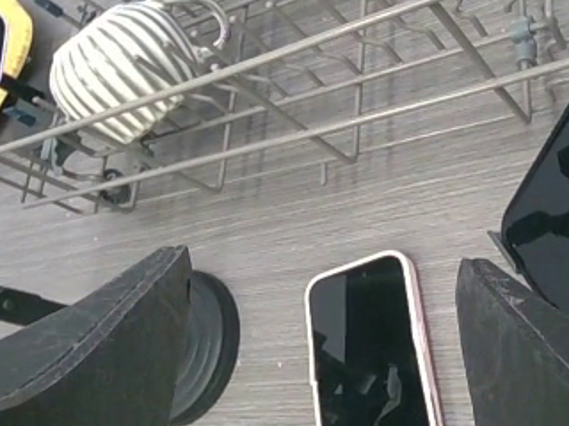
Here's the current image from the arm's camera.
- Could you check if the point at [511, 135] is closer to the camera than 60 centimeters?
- Yes.
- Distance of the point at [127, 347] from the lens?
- 11.0 centimeters.
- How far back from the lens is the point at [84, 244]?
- 62.2 centimeters.
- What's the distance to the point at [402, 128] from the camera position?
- 45.6 centimeters.
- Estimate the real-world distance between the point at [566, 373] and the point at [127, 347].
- 6.4 centimeters.
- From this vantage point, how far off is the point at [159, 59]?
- 46.1 centimeters.
